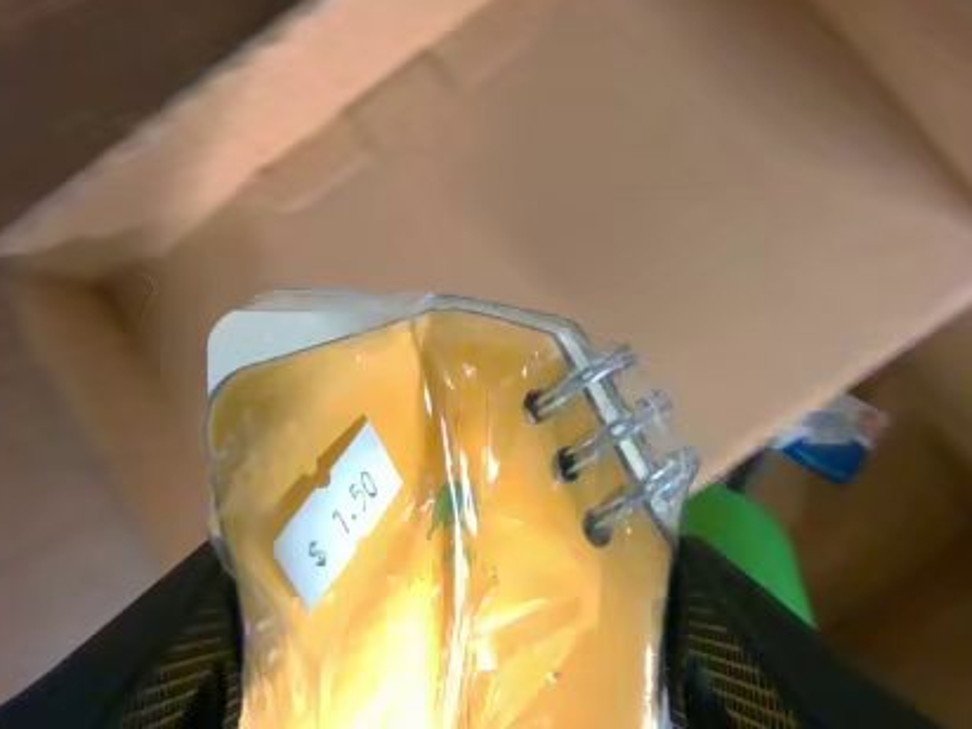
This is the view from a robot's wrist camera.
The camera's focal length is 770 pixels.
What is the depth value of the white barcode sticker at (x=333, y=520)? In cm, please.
8.6 cm
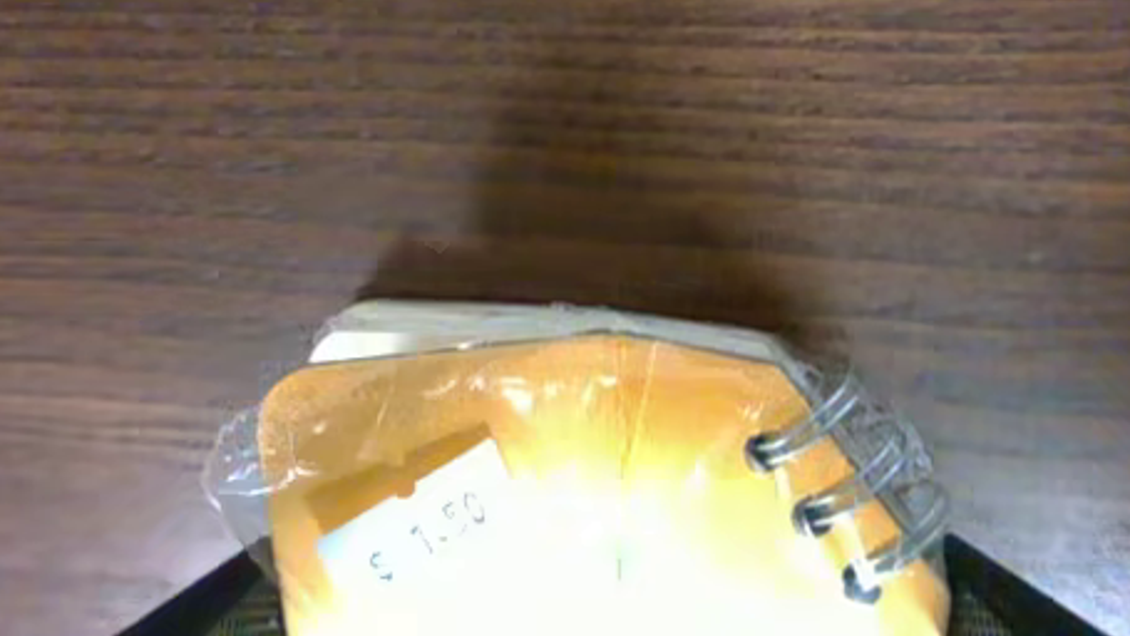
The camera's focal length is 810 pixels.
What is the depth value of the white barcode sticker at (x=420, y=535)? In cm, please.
8.2 cm
